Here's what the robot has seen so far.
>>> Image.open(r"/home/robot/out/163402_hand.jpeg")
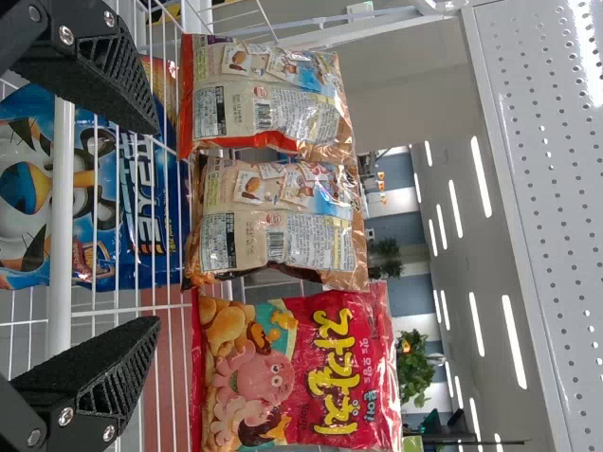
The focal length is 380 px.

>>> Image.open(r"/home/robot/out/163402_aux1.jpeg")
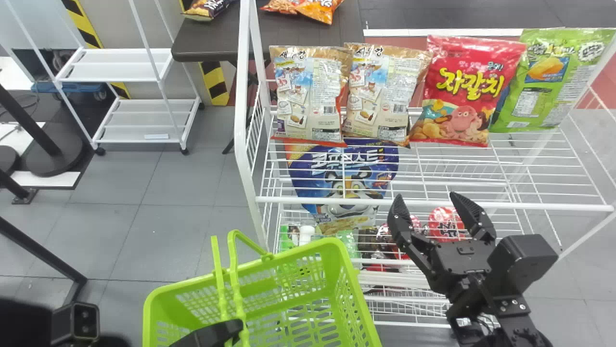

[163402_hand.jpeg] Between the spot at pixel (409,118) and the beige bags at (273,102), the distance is 164.0 cm.
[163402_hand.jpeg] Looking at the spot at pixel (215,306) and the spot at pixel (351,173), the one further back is the spot at pixel (351,173).
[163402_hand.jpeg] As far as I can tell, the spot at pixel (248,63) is 41.5 cm from the camera.
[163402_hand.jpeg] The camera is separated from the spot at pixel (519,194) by 41.5 cm.
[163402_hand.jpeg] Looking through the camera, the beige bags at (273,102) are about 41.1 cm away.
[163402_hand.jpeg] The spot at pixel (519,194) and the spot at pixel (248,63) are 33.8 cm apart.
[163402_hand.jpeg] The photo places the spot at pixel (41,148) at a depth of 40.4 cm.
